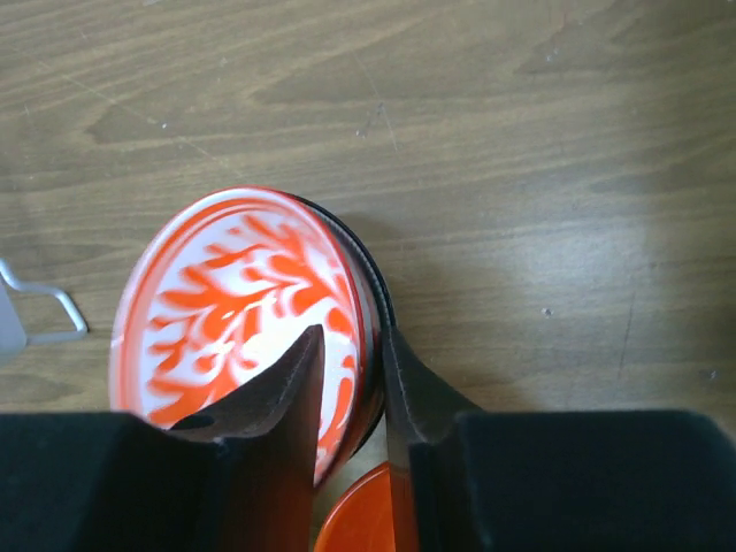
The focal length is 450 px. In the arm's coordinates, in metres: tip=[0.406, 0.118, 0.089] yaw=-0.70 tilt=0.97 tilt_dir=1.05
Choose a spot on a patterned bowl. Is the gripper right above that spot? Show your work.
Patterned bowl: at (248, 267)
Going straight down, the gripper lands at: (352, 338)
Gap right in the picture ≈ -0.043 m
Gap up in the picture ≈ 0.025 m
Picture right, in the arm's axes = (cos(yaw), sin(yaw)) = (cos(-0.70), sin(-0.70)) = (0.765, -0.644)
Picture up, in the arm's axes = (-sin(yaw), cos(yaw)) = (0.644, 0.765)
Move = gap right · picture right + gap up · picture up = -0.043 · (0.765, -0.644) + 0.025 · (0.644, 0.765) = (-0.017, 0.047) m
Target = tip + move = (0.406, 0.118) + (-0.017, 0.047) = (0.389, 0.165) m
Distance to move = √((-0.017)² + 0.047²) = 0.050 m
Lined up (within 0.02 m)? 0.050 ≥ 0.02, so no
